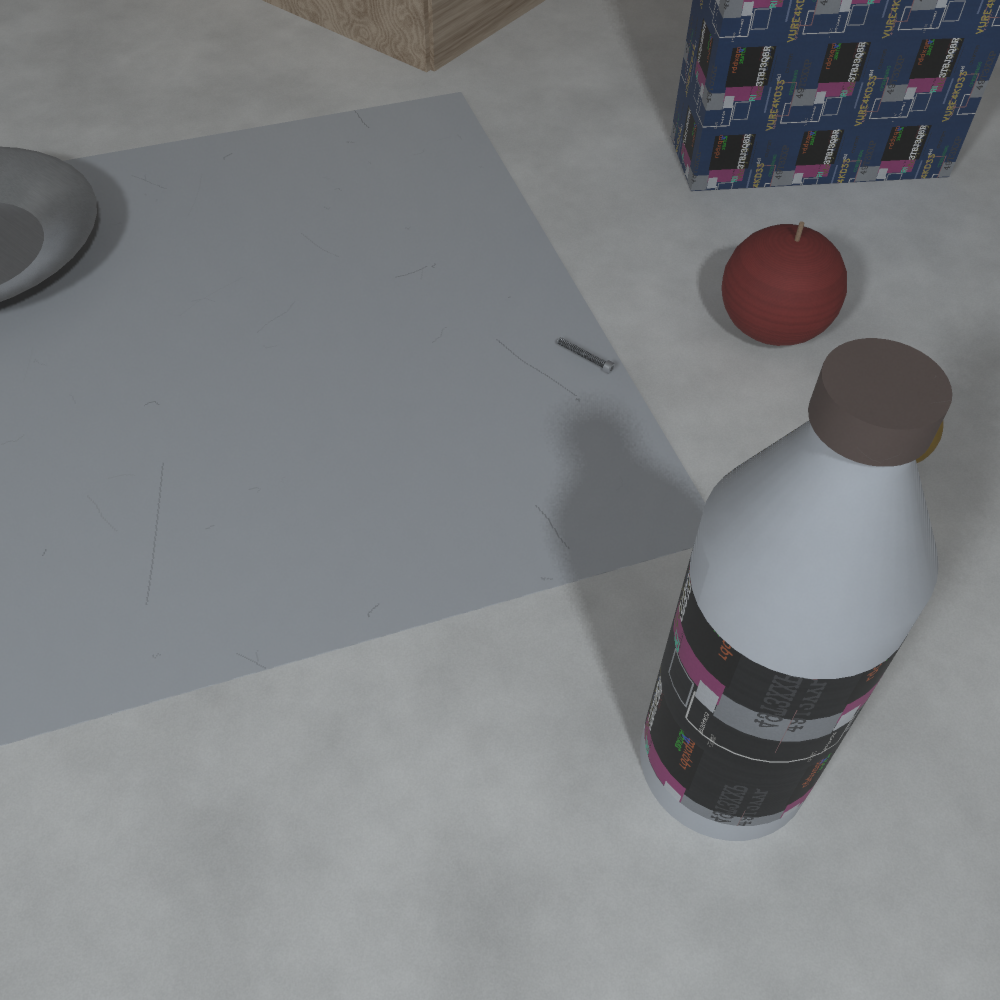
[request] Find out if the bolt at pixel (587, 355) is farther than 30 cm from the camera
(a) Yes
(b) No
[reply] a
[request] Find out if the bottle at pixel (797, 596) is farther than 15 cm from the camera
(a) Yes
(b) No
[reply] a
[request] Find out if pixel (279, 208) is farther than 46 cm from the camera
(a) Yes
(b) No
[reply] a
